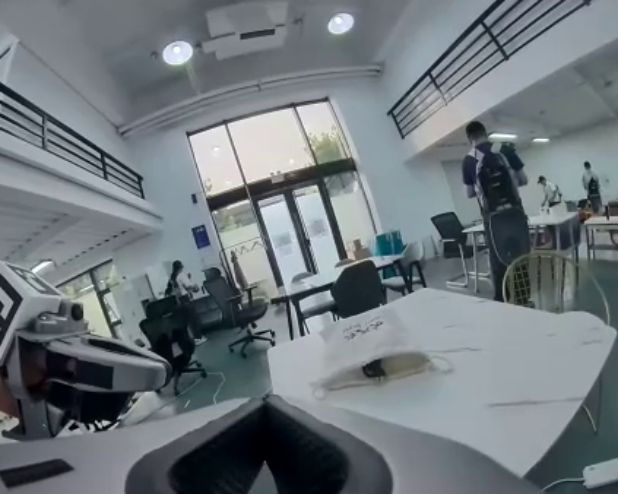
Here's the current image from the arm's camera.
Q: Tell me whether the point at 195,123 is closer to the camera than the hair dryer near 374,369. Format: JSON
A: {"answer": false}
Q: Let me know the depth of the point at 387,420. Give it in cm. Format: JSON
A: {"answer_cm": 31.1}
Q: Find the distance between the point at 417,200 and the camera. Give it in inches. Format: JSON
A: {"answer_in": 210.0}
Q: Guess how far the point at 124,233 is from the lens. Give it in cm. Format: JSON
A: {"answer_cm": 378.9}
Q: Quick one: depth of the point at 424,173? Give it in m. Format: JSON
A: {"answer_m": 5.471}
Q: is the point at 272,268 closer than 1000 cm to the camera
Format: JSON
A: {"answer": true}
